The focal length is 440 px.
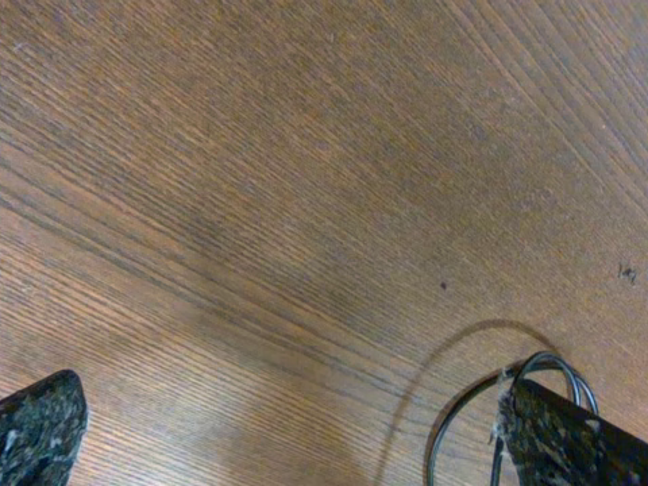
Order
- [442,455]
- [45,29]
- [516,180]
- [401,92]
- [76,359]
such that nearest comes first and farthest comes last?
[45,29] → [76,359] → [401,92] → [516,180] → [442,455]

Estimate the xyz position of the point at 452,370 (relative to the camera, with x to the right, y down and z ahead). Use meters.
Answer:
(0.067, 0.067, 0.232)

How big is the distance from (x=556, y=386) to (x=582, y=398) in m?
0.025

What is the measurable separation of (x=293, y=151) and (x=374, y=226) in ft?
0.164

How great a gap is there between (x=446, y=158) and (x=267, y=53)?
9.3cm

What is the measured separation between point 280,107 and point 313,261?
0.066 meters

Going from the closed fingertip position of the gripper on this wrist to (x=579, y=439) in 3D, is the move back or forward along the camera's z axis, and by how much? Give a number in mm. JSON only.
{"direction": "back", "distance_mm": 20}

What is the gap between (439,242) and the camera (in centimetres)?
21.3

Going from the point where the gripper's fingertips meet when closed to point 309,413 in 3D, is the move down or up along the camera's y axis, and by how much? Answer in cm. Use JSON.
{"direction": "down", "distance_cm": 4.7}

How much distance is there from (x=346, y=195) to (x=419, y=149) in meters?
0.040

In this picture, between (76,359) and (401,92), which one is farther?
(401,92)

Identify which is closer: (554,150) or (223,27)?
(223,27)

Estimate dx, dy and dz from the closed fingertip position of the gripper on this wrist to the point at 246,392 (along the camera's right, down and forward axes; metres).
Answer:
(-0.030, 0.033, 0.099)

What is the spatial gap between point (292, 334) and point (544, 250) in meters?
0.143

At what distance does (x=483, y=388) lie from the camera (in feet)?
0.793

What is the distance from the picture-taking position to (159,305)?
0.569ft

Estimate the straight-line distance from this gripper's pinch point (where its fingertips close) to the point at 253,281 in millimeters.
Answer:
95

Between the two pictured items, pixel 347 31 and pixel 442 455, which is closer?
pixel 347 31

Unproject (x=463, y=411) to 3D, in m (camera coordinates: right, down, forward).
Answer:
(0.076, 0.091, 0.240)

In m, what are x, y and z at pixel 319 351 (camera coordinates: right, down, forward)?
(-0.002, 0.050, 0.202)

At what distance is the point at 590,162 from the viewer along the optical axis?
23.6 centimetres

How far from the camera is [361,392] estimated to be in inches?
8.45

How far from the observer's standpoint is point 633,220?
0.255 m

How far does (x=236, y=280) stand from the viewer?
0.598ft

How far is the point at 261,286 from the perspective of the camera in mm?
187

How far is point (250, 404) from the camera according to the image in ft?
0.642

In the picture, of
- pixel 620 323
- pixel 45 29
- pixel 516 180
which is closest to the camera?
pixel 45 29
